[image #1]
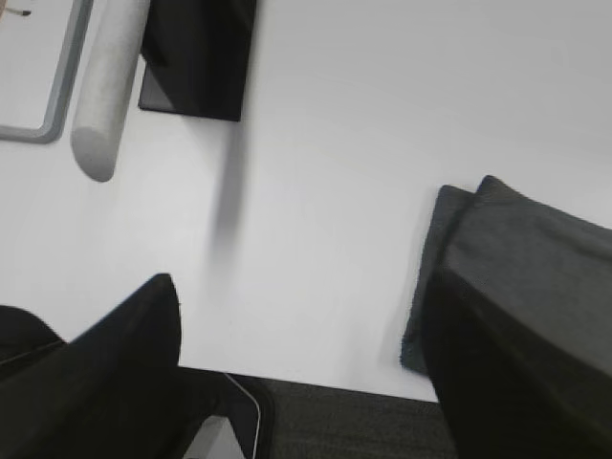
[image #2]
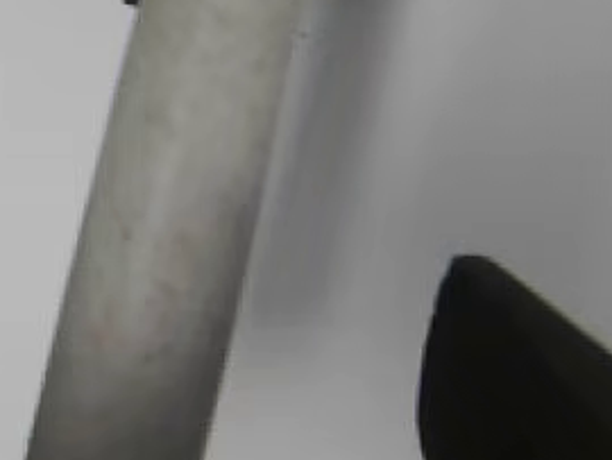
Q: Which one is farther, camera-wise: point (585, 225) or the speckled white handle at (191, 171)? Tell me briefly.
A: Point (585, 225) is the more distant one.
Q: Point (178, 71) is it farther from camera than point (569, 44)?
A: no
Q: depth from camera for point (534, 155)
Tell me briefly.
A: Approximately 264 mm.
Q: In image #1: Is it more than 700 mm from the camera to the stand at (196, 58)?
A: no
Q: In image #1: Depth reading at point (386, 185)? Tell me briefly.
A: About 357 mm from the camera.
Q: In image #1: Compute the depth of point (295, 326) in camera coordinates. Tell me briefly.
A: 335 mm from the camera.
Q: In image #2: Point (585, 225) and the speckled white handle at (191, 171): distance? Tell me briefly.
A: About 179 mm apart.
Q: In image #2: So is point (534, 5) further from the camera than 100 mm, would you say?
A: yes
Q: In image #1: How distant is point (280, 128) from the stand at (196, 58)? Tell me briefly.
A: That's roughly 79 mm.
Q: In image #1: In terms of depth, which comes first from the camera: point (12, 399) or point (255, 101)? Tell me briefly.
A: Point (12, 399) is the nearer one.
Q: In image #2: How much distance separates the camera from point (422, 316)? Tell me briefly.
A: Roughly 276 mm.
